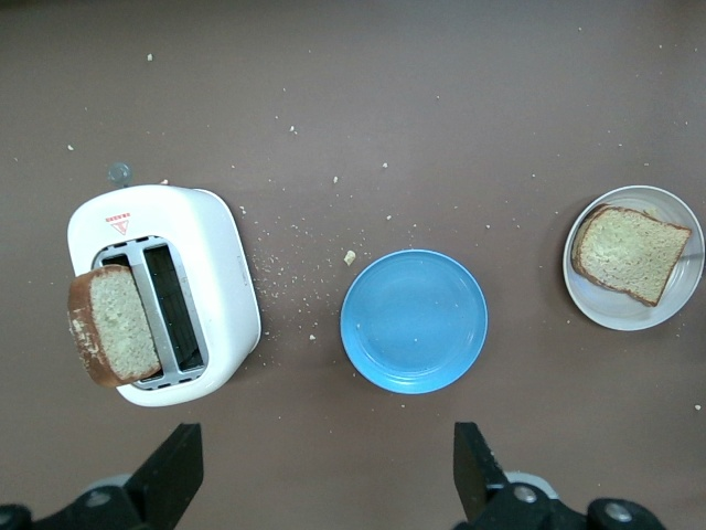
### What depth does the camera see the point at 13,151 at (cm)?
54.6 centimeters or so.

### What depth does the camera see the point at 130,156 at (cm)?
55.3 centimeters or so.

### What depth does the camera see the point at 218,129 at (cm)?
55.4 centimeters or so.

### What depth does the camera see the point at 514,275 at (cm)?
59.3 centimeters or so.

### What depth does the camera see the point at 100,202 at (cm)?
40.4 centimeters or so.

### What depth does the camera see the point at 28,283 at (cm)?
56.7 centimeters or so.

